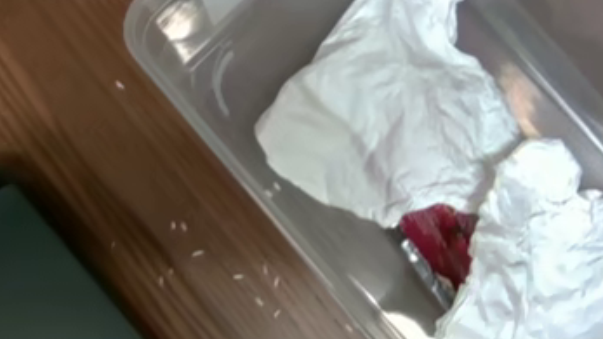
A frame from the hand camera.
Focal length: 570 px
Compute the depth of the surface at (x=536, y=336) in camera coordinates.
331 millimeters
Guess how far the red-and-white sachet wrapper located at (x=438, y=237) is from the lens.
315 millimeters
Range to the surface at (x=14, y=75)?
345 millimeters
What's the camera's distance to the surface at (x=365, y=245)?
346 millimeters
